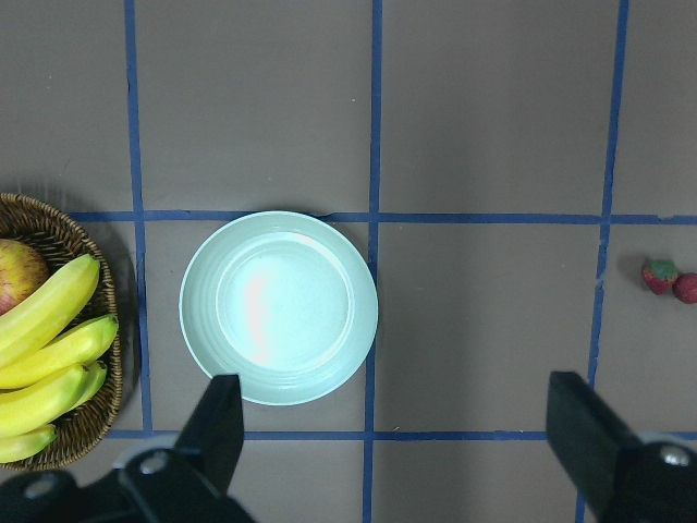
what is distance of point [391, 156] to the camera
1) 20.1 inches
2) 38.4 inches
1)
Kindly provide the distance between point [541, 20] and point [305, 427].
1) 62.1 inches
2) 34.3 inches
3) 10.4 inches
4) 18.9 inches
4)
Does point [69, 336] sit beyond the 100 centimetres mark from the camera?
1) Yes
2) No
2)
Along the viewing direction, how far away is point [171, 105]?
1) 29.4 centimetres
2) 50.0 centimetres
2)
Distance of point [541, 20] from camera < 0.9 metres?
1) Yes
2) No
1)
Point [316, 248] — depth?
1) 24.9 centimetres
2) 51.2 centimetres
2)
